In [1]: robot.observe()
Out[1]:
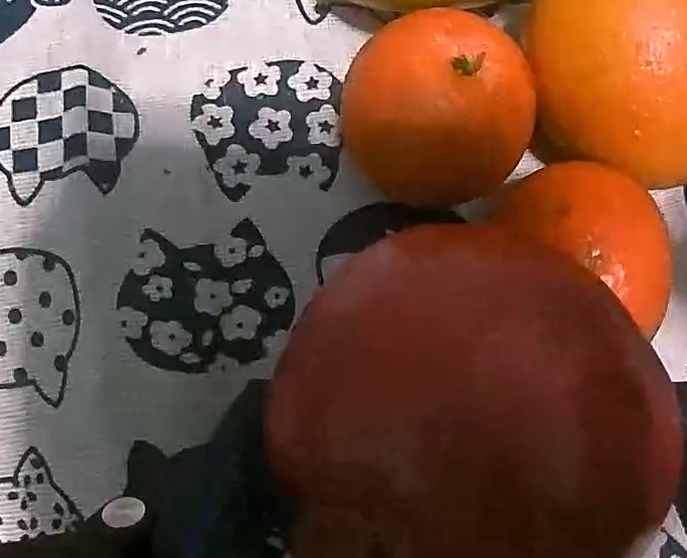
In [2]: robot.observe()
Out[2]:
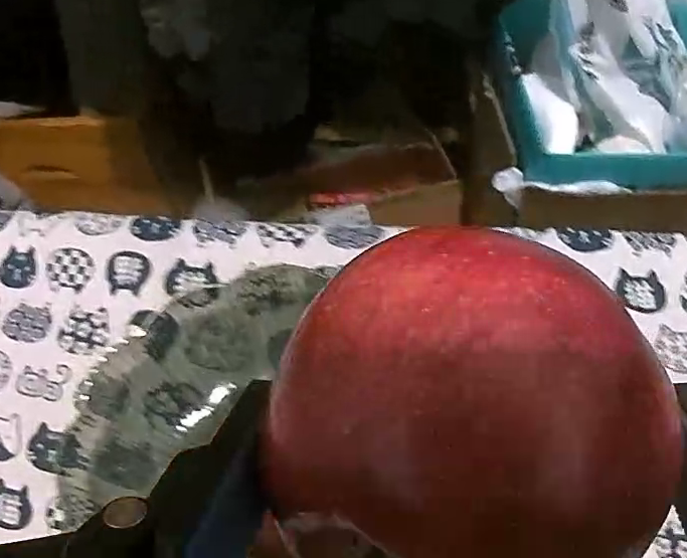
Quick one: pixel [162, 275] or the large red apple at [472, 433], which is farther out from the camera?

pixel [162, 275]

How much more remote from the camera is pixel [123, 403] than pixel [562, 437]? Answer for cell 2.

30.5 cm

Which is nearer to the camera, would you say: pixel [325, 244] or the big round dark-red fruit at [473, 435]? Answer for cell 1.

the big round dark-red fruit at [473, 435]

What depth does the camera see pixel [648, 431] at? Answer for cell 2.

7.8 cm

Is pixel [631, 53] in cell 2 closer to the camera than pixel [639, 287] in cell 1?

no

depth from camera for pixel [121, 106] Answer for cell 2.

62.5 cm

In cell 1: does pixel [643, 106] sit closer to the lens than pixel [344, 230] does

yes

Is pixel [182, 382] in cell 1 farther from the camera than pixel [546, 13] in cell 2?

no

